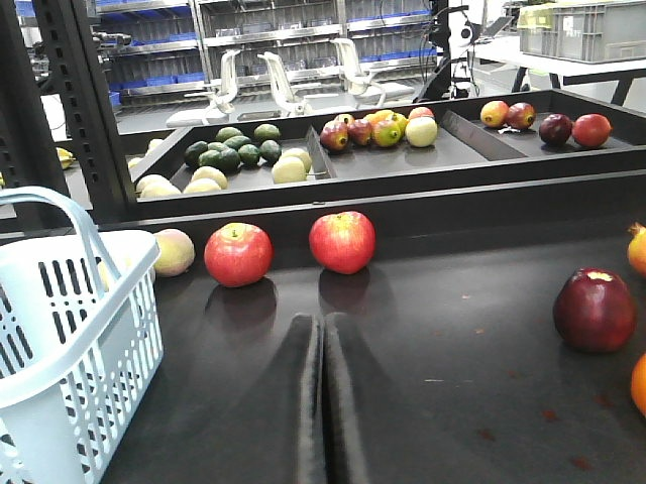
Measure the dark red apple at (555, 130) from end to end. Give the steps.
Real size: about 7.7 cm
Endpoints: (555, 113), (555, 145)
Size in the image = 145 - 113 = 32 px
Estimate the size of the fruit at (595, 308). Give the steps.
Real size: about 8.3 cm
Endpoints: (595, 268), (595, 351)
Size in the image = 351 - 268 = 83 px
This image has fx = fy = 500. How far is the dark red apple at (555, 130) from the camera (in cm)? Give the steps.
Depth = focal length * real size / size in the image = 500 * 7.7 / 32 = 120.3 cm
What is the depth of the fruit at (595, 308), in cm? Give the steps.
Depth = focal length * real size / size in the image = 500 * 8.3 / 83 = 50.0 cm
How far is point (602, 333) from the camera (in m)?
0.492
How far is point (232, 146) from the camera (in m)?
1.427
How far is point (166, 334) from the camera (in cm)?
64.7
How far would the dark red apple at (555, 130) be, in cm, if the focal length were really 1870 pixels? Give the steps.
Depth = focal length * real size / size in the image = 1870 * 7.7 / 32 = 450.0 cm
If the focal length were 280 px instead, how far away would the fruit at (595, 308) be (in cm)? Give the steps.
Depth = focal length * real size / size in the image = 280 * 8.3 / 83 = 28.0 cm
